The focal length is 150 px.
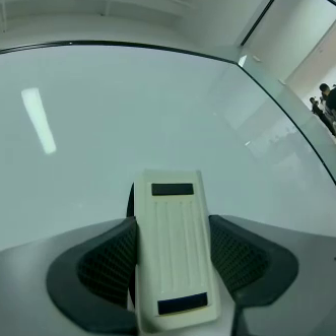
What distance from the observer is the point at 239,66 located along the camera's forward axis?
47.5 cm

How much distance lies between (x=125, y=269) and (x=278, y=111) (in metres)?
0.537

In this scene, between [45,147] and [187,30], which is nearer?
[45,147]

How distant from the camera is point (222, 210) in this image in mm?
160

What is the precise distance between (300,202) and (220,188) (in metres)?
0.190

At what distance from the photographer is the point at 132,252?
93 millimetres

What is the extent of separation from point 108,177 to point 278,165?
0.280 m

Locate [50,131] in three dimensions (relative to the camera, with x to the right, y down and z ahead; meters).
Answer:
(-0.115, -0.032, 0.125)

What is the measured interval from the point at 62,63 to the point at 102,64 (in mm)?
62

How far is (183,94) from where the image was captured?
0.230 meters

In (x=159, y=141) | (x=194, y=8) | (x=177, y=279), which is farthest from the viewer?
(x=194, y=8)

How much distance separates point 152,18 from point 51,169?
2302 millimetres

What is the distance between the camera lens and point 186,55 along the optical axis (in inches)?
12.69

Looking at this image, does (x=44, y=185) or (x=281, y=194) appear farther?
(x=281, y=194)

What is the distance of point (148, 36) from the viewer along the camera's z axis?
3.890 feet

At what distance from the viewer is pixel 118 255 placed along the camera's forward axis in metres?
0.077

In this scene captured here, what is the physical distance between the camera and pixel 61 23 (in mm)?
836

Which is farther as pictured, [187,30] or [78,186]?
[187,30]

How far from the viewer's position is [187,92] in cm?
23.6

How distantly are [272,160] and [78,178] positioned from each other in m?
0.291

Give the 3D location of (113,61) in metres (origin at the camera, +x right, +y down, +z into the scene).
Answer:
(-0.092, -0.172, 0.206)

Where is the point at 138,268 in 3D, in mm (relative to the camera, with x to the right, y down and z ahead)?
(-19, 67, 93)

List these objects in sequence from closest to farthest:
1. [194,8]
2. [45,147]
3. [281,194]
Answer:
1. [45,147]
2. [281,194]
3. [194,8]
